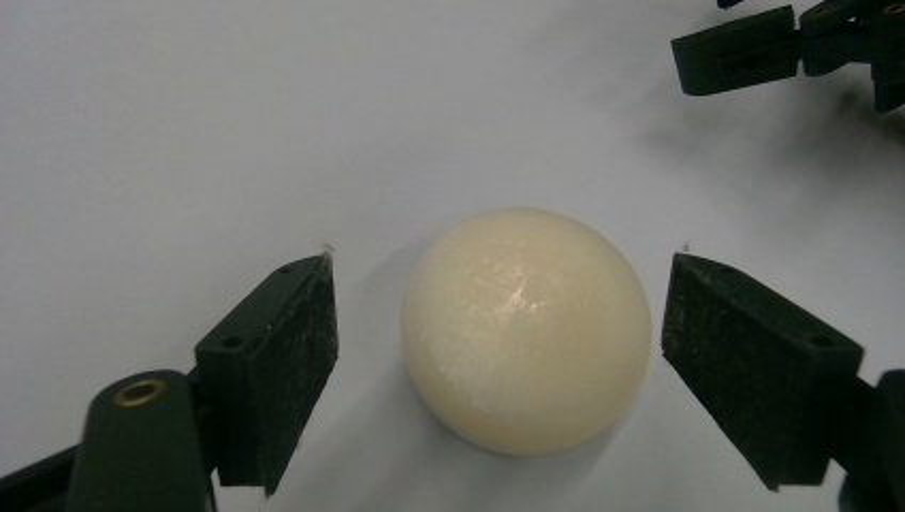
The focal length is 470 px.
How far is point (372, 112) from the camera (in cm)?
20.2
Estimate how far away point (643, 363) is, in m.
0.115
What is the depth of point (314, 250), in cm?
16.3
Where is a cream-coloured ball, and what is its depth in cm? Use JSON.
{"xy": [526, 314], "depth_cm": 11.5}
